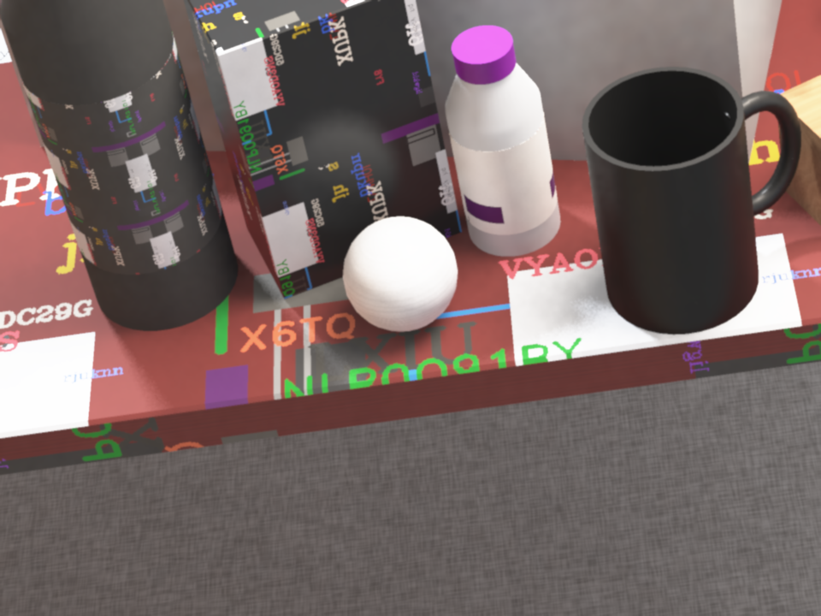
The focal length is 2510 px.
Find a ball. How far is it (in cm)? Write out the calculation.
Position in the image: (400, 274)
Opposite edges: (386, 219), (414, 329)
Apparent size = sqrt((414 - 386)^2 + (329 - 219)^2) = 114 px
Physical size ≈ 5.5 cm
Depth = focal length * physical size / apparent size = 2510 * 5.5 / 114 = 121.1 cm
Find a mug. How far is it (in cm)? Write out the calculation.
Position in the image: (686, 210)
Opposite edges: (682, 67), (720, 324)
Apparent size = sqrt((720 - 682)^2 + (324 - 67)^2) = 260 px
Physical size ≈ 12.6 cm
Depth = focal length * physical size / apparent size = 2510 * 12.6 / 260 = 121.6 cm
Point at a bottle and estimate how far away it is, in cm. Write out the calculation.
Position in the image: (500, 146)
Opposite edges: (453, 149), (546, 132)
Apparent size = sqrt((546 - 453)^2 + (149 - 132)^2) = 95 px
Physical size ≈ 4.7 cm
Depth = focal length * physical size / apparent size = 2510 * 4.7 / 95 = 124.2 cm
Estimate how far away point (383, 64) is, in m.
1.220
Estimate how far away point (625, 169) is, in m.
1.160
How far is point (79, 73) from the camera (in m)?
1.174
